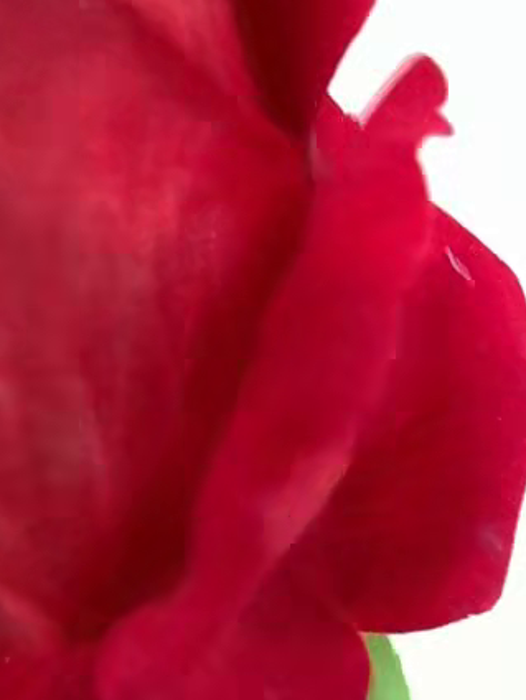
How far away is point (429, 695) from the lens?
0.272 m

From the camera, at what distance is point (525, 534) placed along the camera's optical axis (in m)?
0.258

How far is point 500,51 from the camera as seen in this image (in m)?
0.226

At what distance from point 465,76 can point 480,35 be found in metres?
0.013

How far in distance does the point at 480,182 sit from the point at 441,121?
0.083ft

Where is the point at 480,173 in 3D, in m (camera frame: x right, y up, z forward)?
(0.076, 0.061, 0.233)

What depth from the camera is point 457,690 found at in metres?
0.270

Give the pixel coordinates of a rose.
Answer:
(116, 381)

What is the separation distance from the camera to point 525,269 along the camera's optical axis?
0.238 metres

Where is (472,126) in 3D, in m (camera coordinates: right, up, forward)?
(0.072, 0.076, 0.230)

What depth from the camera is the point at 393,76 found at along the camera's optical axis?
0.223 m

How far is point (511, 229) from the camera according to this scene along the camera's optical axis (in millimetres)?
236

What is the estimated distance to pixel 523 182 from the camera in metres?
0.233

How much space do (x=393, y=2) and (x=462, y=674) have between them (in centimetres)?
26.3

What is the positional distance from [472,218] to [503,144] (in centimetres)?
2.7
